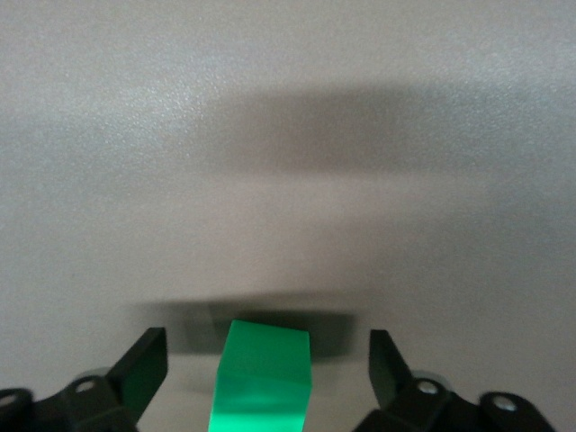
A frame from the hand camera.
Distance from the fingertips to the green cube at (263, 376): 40mm.
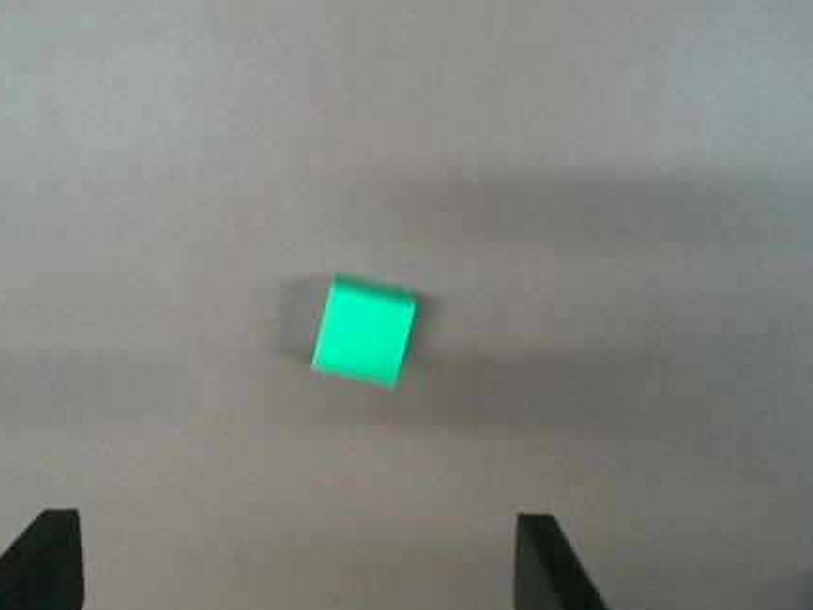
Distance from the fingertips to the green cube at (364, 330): 136mm.
